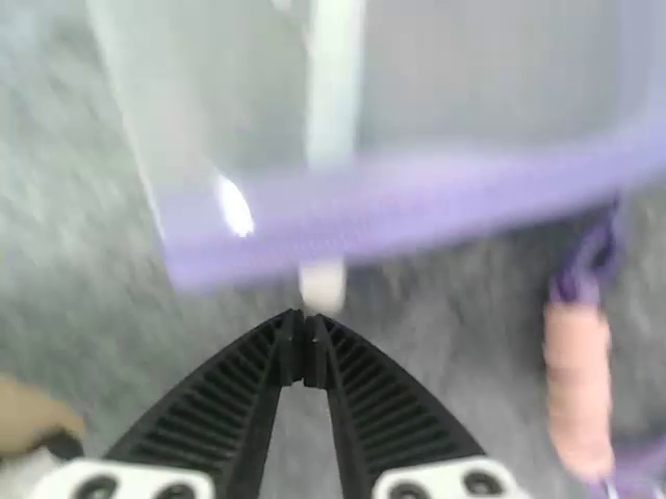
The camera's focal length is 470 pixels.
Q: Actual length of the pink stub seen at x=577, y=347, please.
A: My estimate is 47 mm.
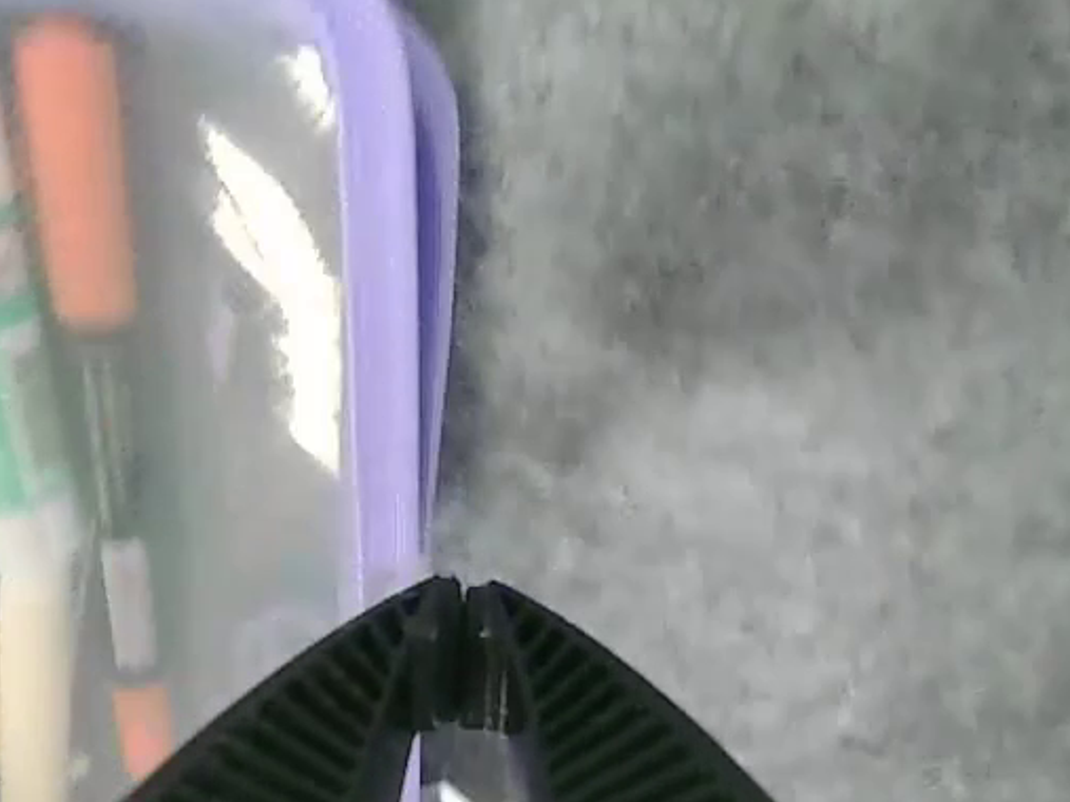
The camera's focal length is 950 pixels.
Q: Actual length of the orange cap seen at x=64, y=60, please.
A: My estimate is 43 mm.
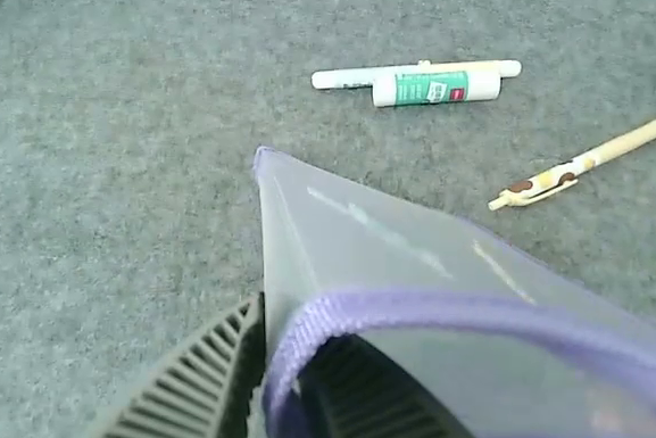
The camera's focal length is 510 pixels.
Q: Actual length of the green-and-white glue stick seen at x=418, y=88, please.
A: My estimate is 81 mm.
